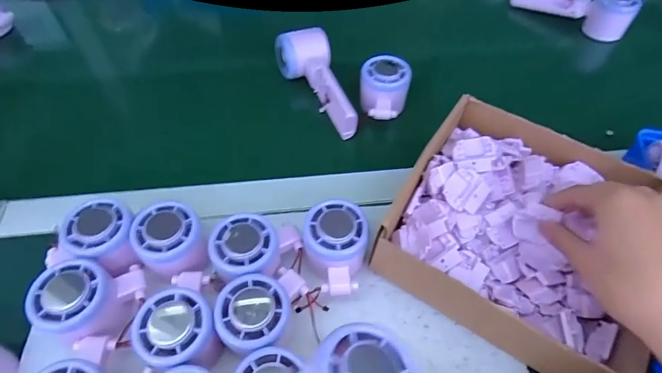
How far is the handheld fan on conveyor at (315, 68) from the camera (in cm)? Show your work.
Edges: (301, 29), (345, 140)
Actual size ≈ 14.5 cm
Size in pixels = √((345 − 301)² + (140 − 29)²) = 119 px
Focal length ≈ 420 px
Distance = focal length × actual size / size in pixels = 420 × 14.5 / 119 = 51.2 cm
